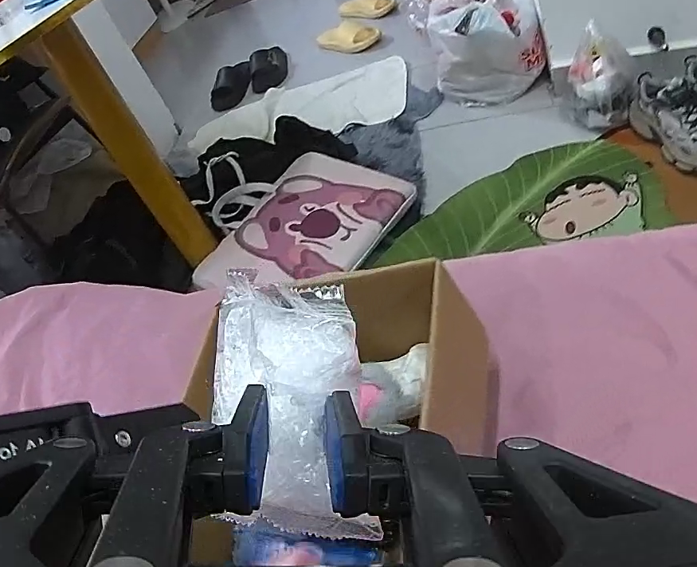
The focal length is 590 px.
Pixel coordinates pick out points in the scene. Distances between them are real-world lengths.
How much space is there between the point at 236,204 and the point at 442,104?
0.550m

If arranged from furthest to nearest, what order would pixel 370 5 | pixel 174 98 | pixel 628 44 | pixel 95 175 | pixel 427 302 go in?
pixel 174 98 → pixel 370 5 → pixel 95 175 → pixel 628 44 → pixel 427 302

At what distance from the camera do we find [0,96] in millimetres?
1144

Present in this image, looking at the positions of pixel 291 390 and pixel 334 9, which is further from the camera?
pixel 334 9

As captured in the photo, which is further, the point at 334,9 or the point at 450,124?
the point at 334,9

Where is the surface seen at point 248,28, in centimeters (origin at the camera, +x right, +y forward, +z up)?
(-39.1, 222.1, 102.9)

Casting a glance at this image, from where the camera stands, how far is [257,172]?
1252 millimetres

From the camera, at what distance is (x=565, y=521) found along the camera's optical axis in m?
0.068

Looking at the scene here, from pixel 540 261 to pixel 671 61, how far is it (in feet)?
3.162

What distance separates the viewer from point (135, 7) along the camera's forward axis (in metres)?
2.448

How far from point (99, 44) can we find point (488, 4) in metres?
1.039

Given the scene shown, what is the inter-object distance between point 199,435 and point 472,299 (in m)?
0.336

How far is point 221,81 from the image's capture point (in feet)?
5.780

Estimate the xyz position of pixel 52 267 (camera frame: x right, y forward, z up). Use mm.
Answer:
(-668, 1226, 32)

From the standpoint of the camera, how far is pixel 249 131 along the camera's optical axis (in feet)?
5.105

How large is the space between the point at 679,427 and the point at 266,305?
0.268 meters

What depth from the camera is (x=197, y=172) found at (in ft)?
4.331

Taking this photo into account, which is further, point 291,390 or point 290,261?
point 290,261

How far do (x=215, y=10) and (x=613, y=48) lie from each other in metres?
2.094

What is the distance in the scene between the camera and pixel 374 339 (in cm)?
36.6

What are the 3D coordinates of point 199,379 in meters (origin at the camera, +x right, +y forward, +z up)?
(-0.087, 0.339, -0.057)

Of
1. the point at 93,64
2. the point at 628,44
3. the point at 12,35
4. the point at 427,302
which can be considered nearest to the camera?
the point at 427,302

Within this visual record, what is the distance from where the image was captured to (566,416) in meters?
0.331
